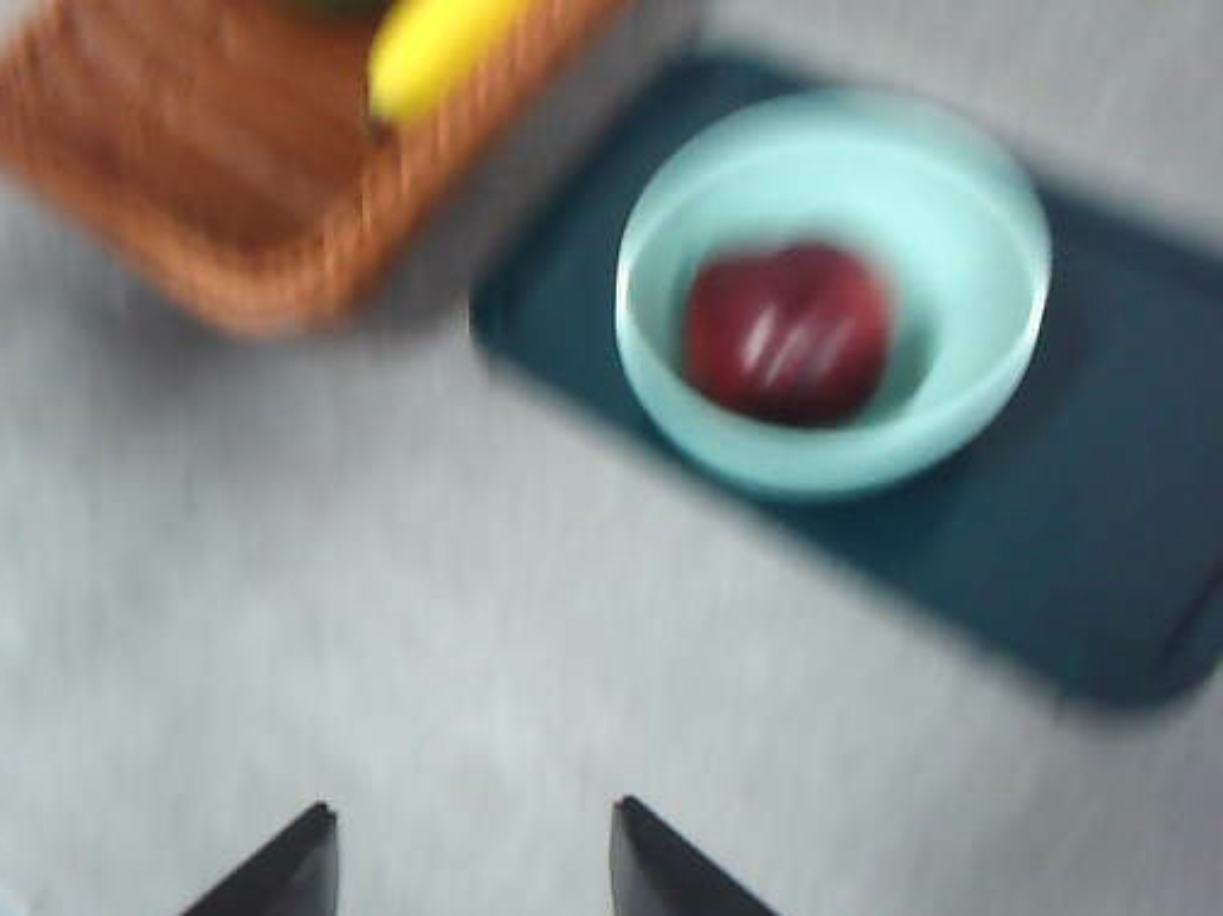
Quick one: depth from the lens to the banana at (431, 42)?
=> I'd estimate 0.38 meters.
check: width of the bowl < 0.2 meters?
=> Yes
